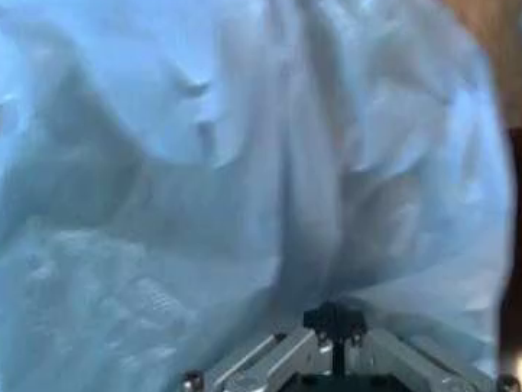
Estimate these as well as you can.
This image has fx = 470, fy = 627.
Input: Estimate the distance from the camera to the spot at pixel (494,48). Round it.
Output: around 0.67 m
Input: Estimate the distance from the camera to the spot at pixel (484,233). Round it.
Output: around 0.19 m
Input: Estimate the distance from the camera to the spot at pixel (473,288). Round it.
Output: around 0.19 m
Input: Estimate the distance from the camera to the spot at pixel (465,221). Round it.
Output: around 0.19 m
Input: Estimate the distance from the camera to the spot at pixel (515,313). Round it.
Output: around 0.48 m
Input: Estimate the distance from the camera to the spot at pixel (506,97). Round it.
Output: around 0.69 m
